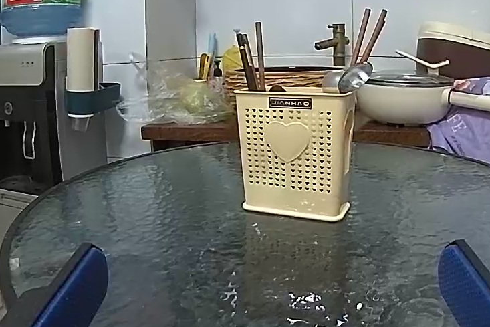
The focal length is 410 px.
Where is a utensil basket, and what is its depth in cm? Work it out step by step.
Location: (297, 134)
Opposite edges: (241, 152), (350, 155)
Size in the image = √((350 - 241)² + (155 - 152)²) = 109 px
Physical size ≈ 13.4 cm
Depth = focal length × physical size / size in the image = 410 × 13.4 / 109 = 50.4 cm
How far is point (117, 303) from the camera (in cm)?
31.6
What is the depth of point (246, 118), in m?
0.506
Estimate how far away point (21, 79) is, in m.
0.938
